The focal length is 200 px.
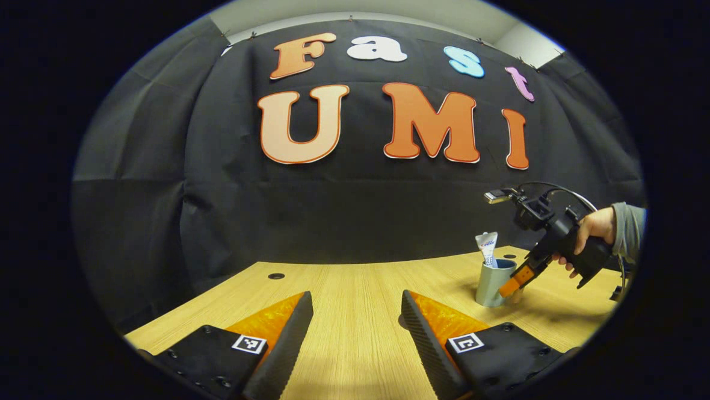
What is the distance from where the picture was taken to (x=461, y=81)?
0.575m

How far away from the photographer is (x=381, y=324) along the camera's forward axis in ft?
0.976

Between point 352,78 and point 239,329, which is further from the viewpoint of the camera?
point 352,78

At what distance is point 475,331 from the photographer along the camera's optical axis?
0.213ft

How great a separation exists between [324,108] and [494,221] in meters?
0.837

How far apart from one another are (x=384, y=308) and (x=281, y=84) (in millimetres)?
873

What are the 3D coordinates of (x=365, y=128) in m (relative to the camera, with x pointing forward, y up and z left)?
(0.599, 0.269, -0.034)

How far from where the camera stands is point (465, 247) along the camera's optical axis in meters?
0.678

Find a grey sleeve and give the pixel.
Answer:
(629, 231)

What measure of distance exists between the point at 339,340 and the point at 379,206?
0.477 m

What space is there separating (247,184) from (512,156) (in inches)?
42.64

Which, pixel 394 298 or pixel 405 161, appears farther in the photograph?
pixel 405 161

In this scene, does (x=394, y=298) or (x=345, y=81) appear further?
(x=345, y=81)

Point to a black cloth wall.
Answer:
(151, 200)

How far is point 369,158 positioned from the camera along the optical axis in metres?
0.615

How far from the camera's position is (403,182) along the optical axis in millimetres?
631

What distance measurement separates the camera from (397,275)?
1.844 ft

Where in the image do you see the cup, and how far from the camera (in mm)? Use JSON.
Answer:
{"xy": [487, 284], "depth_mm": 299}

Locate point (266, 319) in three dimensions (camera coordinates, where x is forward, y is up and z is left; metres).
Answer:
(0.087, -0.081, 0.055)

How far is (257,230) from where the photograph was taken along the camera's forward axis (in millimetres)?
634
